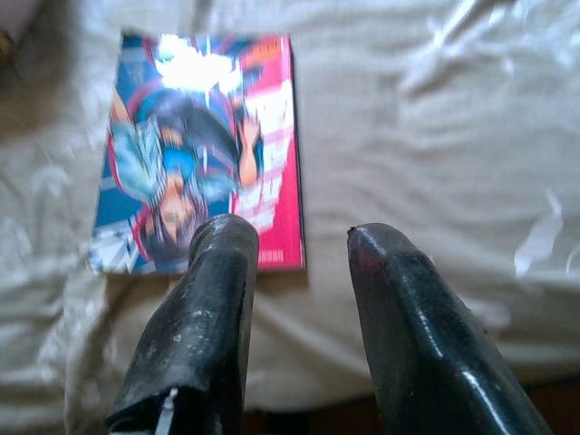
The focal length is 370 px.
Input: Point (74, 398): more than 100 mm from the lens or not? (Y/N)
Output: Y.
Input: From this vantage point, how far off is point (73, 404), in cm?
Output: 26.1 cm.
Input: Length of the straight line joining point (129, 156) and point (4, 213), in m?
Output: 0.117 m.
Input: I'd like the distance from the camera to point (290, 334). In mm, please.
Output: 262 mm.
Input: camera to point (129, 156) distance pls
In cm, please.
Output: 28.1 cm.
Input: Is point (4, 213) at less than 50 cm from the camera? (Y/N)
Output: Y.
